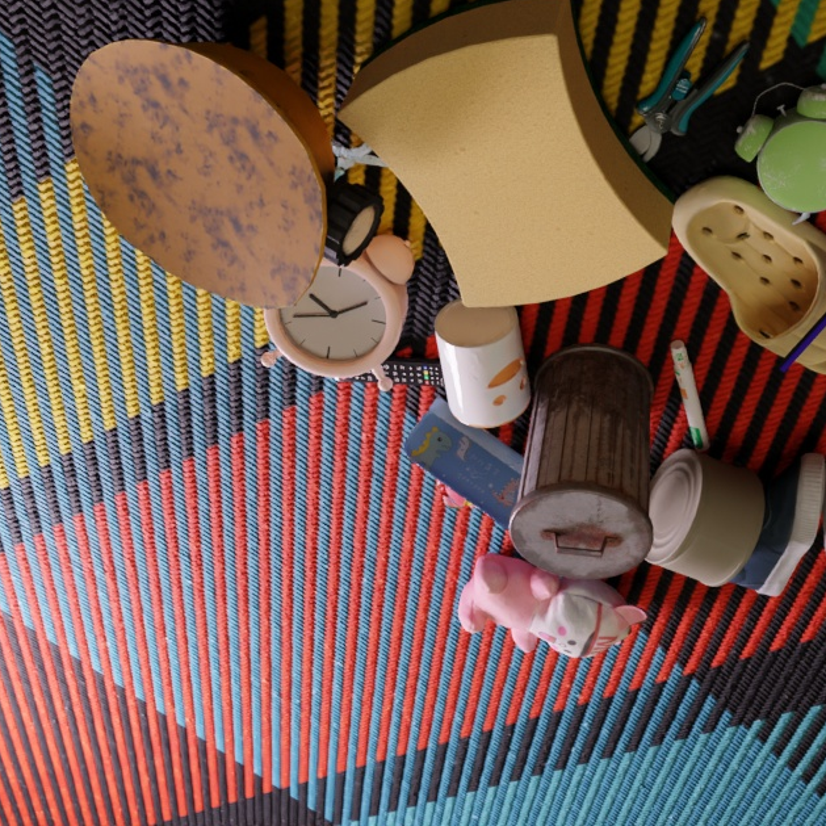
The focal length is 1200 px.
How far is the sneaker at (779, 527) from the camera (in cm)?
127.7
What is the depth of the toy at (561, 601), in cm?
143.0
